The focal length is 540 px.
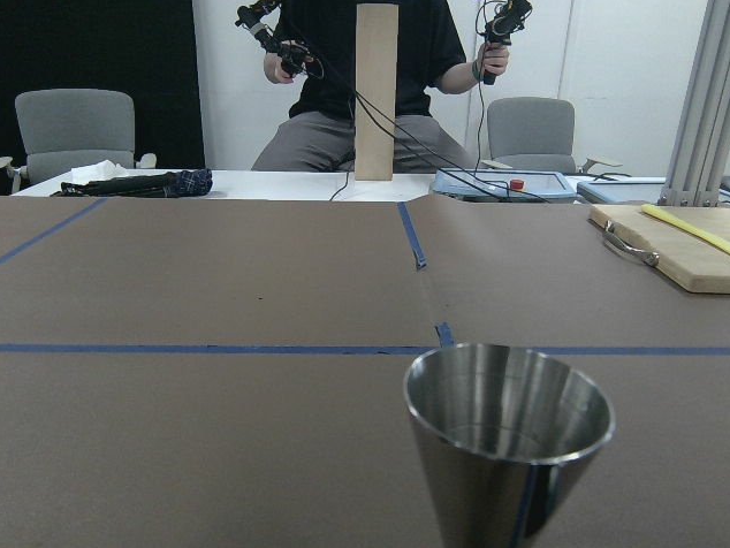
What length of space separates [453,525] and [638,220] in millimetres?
577

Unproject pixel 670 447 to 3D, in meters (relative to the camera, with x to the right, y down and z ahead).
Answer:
(0.164, 0.093, 0.285)

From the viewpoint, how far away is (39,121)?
7.083ft

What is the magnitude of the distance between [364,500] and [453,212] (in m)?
0.50

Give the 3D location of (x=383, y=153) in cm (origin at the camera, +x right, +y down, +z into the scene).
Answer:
(4.6, -29.4, 131.0)

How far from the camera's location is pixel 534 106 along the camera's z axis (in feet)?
7.73

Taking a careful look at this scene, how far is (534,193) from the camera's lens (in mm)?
1104

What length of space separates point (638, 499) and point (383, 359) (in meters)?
0.17

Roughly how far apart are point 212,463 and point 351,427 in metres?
0.07

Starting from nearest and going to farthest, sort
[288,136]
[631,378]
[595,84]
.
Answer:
[631,378], [288,136], [595,84]

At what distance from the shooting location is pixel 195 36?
7.408 feet

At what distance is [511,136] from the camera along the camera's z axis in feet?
7.78

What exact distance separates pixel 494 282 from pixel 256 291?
8.41 inches

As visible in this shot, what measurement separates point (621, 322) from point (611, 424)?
1.099 feet

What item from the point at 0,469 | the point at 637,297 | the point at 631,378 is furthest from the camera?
the point at 637,297

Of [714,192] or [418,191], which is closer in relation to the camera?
[714,192]

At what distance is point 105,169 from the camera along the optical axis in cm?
122.2

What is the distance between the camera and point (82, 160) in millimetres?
2243

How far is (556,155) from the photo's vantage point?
7.942 ft

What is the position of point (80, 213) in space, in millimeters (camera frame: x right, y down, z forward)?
(-358, -76, 672)

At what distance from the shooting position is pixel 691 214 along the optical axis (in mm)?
648

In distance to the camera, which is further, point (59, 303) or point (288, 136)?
point (288, 136)

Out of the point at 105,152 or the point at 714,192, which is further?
the point at 105,152
